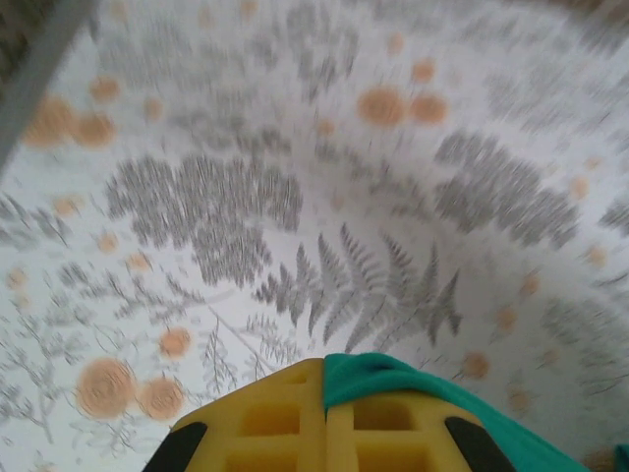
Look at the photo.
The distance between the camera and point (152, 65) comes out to 33.0 cm.
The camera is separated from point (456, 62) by 34.4 cm.
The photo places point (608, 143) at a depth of 33.1 cm.
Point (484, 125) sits 33.0 cm from the camera.
